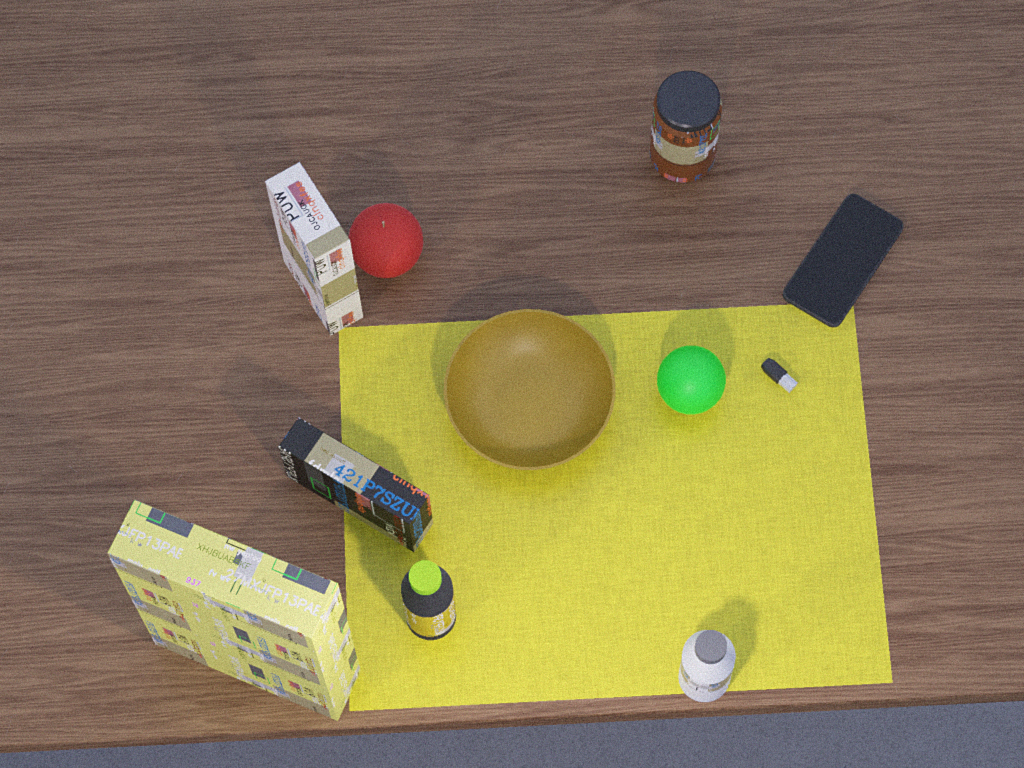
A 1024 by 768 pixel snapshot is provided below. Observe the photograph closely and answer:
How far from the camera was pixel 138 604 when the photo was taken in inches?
96.53

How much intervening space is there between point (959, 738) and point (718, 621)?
0.94 metres

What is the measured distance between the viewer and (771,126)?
2783 millimetres

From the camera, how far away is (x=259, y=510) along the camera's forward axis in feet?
8.66

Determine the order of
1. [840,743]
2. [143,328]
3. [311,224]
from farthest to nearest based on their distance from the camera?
[840,743], [143,328], [311,224]

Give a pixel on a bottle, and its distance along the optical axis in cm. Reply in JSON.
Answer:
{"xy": [428, 601], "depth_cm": 248.7}

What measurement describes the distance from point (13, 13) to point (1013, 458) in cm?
115.7

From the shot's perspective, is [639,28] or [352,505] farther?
[639,28]

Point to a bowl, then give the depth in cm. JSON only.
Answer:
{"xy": [529, 389], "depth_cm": 267.7}

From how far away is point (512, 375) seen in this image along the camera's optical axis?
2683 mm

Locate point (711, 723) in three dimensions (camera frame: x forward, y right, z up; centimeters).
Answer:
(343.0, 25.9, -44.0)

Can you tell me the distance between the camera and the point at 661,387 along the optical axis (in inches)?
103.62

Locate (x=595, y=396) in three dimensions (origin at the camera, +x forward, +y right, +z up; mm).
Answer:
(2658, 84, -13)

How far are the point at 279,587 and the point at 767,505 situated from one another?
572 mm

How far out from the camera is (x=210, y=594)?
2293 mm

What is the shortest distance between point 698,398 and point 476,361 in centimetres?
23.0

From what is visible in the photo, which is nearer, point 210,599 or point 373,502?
point 210,599

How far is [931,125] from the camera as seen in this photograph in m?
2.78

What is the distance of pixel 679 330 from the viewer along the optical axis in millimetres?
2702
